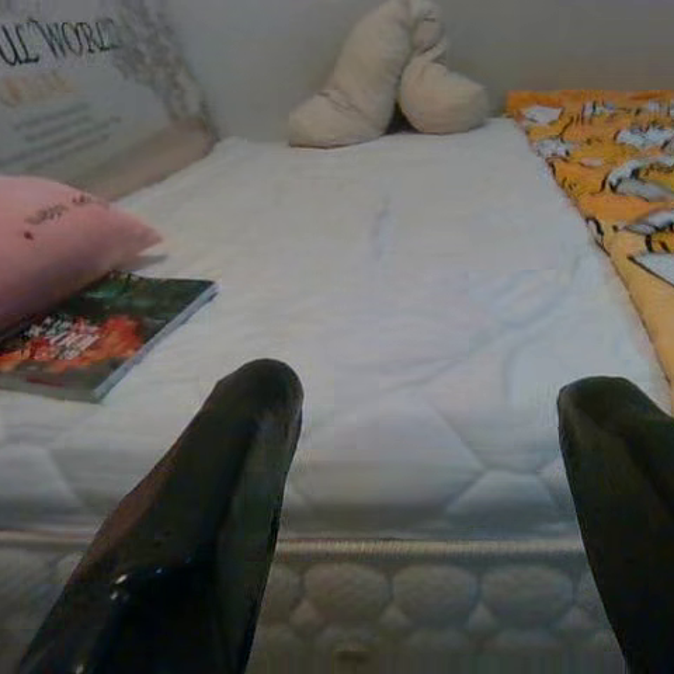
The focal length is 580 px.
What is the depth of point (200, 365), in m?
0.493
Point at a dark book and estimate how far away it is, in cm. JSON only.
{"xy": [90, 334], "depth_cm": 54.3}
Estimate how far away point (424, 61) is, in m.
1.272
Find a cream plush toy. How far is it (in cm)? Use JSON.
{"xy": [392, 77], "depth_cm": 127.9}
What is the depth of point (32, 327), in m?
0.557
